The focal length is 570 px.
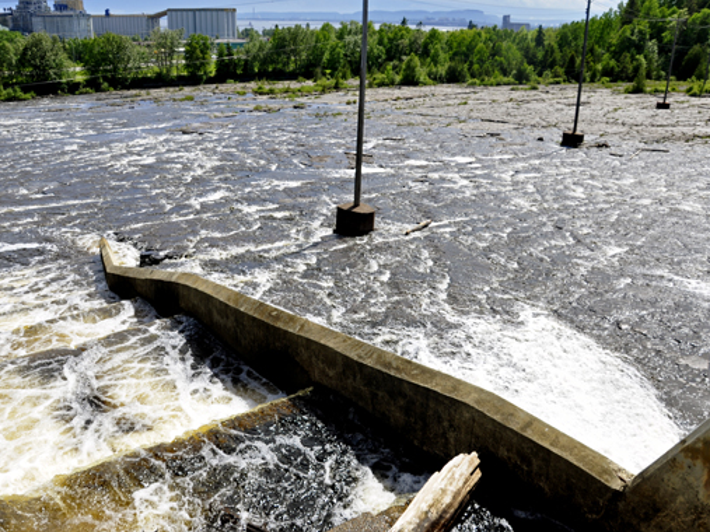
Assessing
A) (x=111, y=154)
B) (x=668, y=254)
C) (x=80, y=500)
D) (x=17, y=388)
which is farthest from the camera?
(x=111, y=154)

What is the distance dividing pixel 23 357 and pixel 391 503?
4.87 metres

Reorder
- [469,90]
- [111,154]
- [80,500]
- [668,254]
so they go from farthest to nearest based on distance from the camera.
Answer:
1. [469,90]
2. [111,154]
3. [668,254]
4. [80,500]

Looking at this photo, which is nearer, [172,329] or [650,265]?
[172,329]

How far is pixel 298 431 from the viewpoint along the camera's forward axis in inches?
219

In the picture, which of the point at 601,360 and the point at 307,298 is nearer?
the point at 601,360

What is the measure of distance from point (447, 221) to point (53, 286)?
30.2 ft

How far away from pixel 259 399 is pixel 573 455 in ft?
11.4

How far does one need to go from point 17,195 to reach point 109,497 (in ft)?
55.0

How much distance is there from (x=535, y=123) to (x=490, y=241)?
948 inches

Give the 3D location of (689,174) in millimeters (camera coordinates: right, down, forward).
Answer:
(11555, -3174, 20379)

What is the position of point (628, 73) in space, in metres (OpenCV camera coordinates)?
(34.24, -24.19, 73.64)

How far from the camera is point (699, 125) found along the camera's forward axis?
32345 millimetres

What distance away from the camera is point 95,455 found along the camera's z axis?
5202mm

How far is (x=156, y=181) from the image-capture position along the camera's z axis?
19756 mm

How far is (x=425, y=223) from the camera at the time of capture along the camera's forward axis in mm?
14326

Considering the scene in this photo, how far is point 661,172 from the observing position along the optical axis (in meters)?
20.6

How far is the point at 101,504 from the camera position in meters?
4.36

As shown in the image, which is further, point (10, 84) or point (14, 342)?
point (10, 84)

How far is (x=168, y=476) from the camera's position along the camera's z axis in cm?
476

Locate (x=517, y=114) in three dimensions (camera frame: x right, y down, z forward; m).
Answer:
(11.13, -10.44, 39.95)

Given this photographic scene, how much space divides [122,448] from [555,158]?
849 inches

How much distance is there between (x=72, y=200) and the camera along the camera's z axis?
56.4ft
